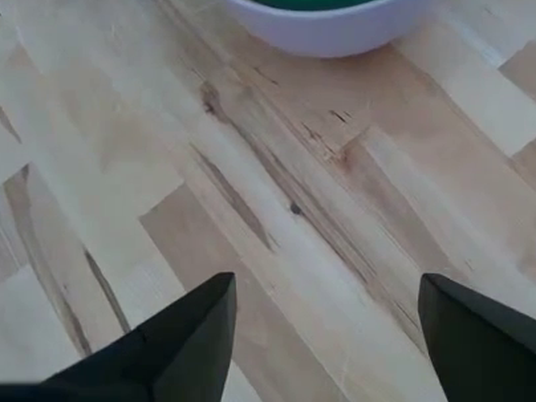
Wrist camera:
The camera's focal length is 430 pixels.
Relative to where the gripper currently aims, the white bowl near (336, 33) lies 15mm to the right and 70mm up.
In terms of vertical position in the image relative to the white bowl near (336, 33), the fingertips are further down.
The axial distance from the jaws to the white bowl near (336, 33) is 167mm.
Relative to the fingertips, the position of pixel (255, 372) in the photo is lower.
